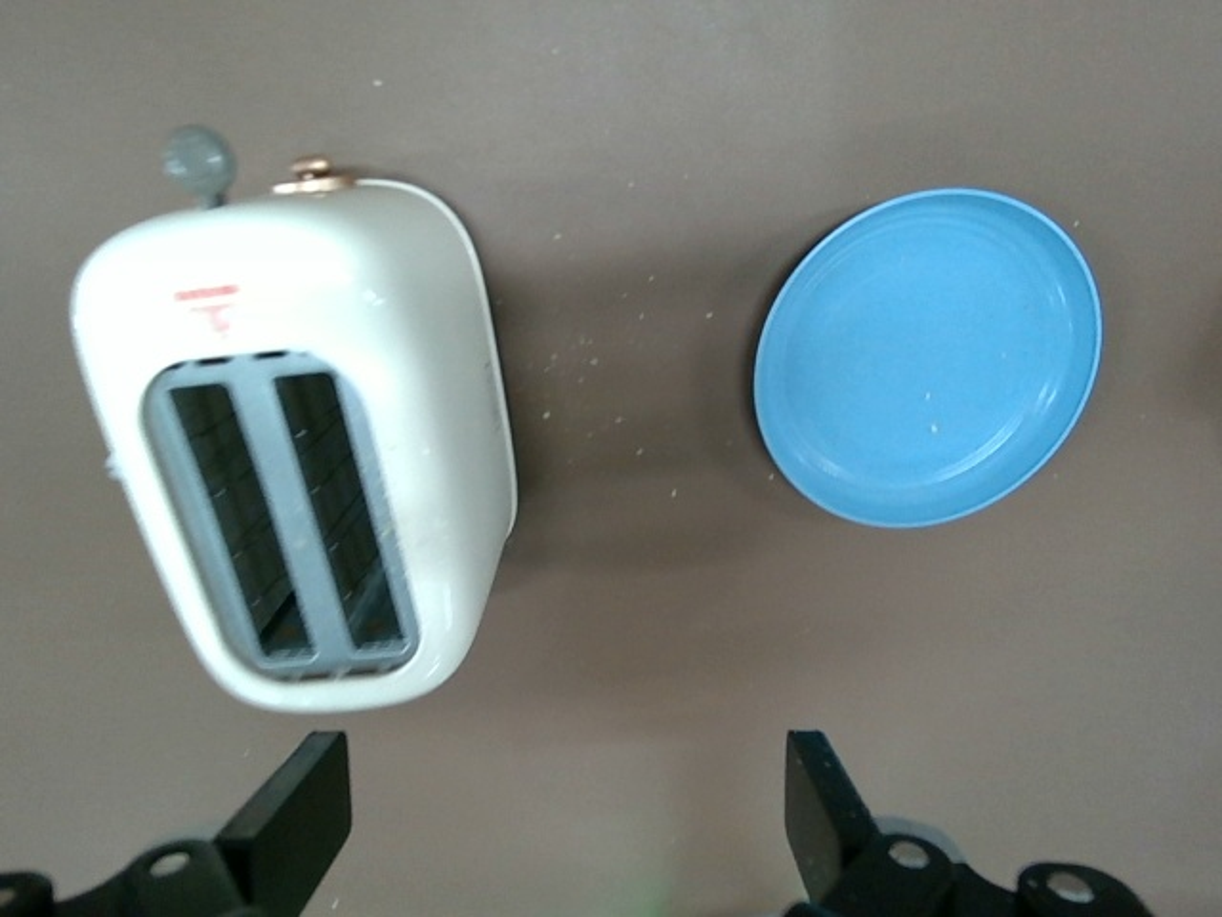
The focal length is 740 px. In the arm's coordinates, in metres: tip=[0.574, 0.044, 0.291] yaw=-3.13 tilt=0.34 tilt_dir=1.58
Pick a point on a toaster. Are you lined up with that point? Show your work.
Toaster: at (296, 440)
Spot straight below the gripper: (597, 361)
Offset right in the image ≈ -0.119 m
Offset up in the image ≈ 0.013 m (measured in the arm's xy plane; from this camera angle, the point appears below the landing spot)
Image right, in the arm's axes = (cos(yaw), sin(yaw)) = (cos(-3.13), sin(-3.13)) = (-1.000, -0.012)
Image up, in the arm's axes = (-sin(yaw), cos(yaw)) = (0.012, -1.000)
Move = offset right × image right + offset up × image up = -0.119 × (-1.000, -0.012) + 0.013 × (0.012, -1.000) = (0.119, -0.012) m
New position = tip + move = (0.574, 0.044) + (0.119, -0.012) = (0.693, 0.032) m
Length of the move = √(0.119² + (-0.012)²) = 0.120 m
Lined up (within 0.02 m)? 0.120 ≥ 0.02, so no
